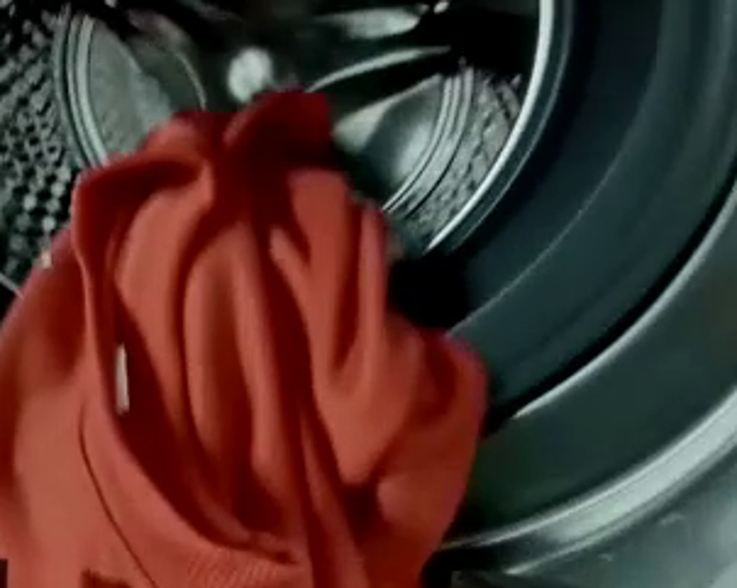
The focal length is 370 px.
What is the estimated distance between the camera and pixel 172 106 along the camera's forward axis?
0.431 m

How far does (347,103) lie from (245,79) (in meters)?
0.139

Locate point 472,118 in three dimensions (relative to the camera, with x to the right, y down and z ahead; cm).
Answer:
(13.7, -22.1, 49.6)

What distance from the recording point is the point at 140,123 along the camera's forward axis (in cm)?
44.5

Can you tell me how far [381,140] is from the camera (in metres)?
0.512

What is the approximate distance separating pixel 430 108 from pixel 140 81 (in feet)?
1.209

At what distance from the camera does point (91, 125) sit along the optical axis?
0.424 meters

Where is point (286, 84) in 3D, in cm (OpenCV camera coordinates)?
(-8.9, -28.1, 48.3)

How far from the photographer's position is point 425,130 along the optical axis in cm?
50.8

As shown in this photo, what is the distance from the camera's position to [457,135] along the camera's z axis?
509mm

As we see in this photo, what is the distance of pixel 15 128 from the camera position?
295mm

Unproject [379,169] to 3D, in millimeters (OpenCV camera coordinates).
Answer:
(19, -165, 524)

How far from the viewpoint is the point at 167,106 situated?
432 mm

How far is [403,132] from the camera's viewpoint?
50.9cm
